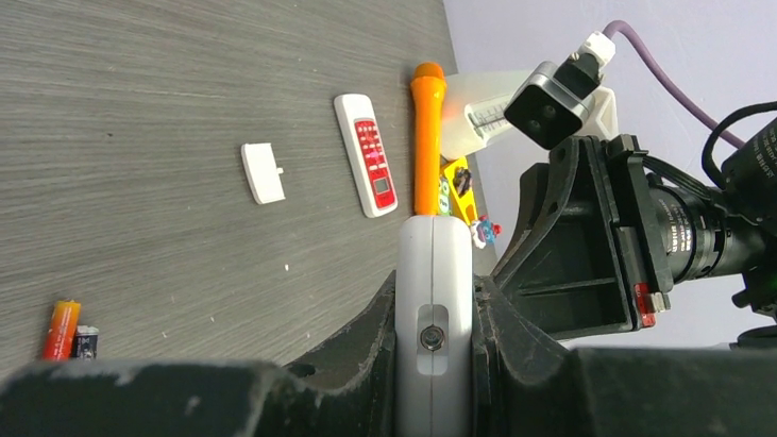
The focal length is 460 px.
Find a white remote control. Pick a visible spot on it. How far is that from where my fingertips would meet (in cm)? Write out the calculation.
Where the fingertips would meet: pixel (440, 279), depth ≈ 14.9 cm
White remote control: pixel (355, 112), depth ≈ 49.0 cm
Ahead = object depth - fingertip depth = 49.0 - 14.9 = 34.1 cm
Right of the fingertips ≈ -9.9 cm
Down from the fingertips ≈ -13.6 cm
Total distance = √(ahead² + right² + down²) = √(34.1² + (-9.9)² + (-13.6)²) = 38.0 cm
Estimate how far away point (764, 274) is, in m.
0.277
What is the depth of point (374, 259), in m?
0.505
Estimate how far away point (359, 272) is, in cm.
47.8
